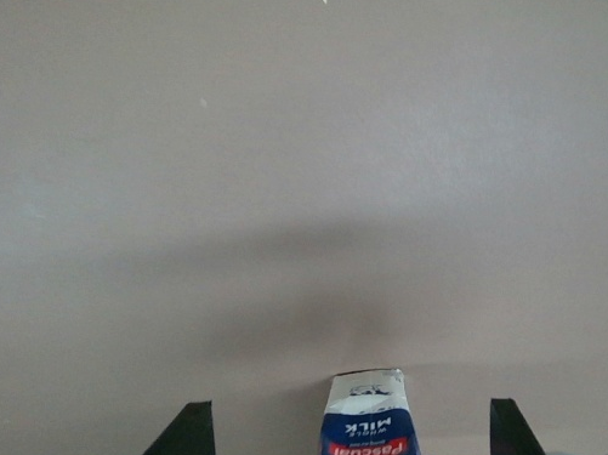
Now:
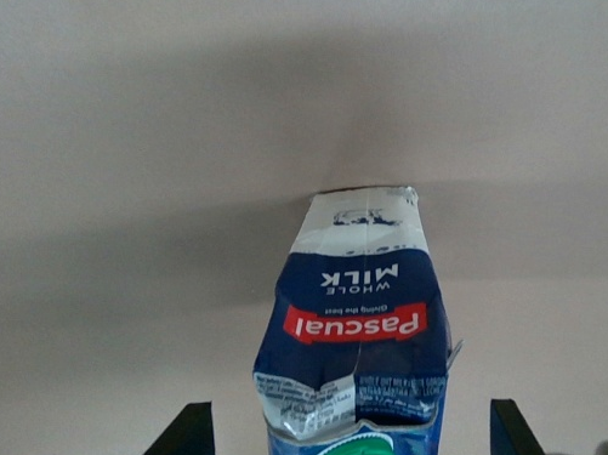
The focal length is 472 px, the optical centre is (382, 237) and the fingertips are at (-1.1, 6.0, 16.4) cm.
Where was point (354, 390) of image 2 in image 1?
out of view
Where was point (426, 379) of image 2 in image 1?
out of view
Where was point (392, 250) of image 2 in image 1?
[387, 409]
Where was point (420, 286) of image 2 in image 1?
[403, 428]
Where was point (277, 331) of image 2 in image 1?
[326, 454]
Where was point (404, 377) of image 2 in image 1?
out of view
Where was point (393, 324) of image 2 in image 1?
[388, 449]
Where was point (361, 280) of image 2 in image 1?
[369, 427]
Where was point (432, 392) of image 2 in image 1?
out of view
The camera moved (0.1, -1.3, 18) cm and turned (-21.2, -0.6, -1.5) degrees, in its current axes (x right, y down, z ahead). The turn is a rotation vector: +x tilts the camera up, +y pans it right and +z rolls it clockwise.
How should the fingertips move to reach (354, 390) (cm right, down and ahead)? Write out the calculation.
In image 1: out of view, so can't triangulate
Depth ≈ 15.1 cm
Right of the camera = (x - centre x) × depth / focal length = (354 - 382) × 15.1 / 472 = -0.9 cm
Down from the camera = (y - centre y) × depth / focal length = (390 - 237) × 15.1 / 472 = 4.9 cm
From the fingertips = (right, down, depth) - fingertips = (-0.9, 4.9, 15.1) - (-1.1, 6.0, 16.4) = (0.2, -1.1, -1.3) cm
Between the fingers? maybe
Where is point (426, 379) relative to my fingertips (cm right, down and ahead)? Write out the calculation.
In image 1: out of view, so can't triangulate
Depth ≈ 15.2 cm
Right of the camera = (x - centre x) × depth / focal length = (426 - 382) × 15.2 / 472 = 1.4 cm
Down from the camera = (y - centre y) × depth / focal length = (379 - 237) × 15.2 / 472 = 4.6 cm
From the fingertips = (right, down, depth) - fingertips = (1.4, 4.6, 15.2) - (-1.1, 6.0, 16.4) = (2.5, -1.4, -1.2) cm
Between the fingers? maybe
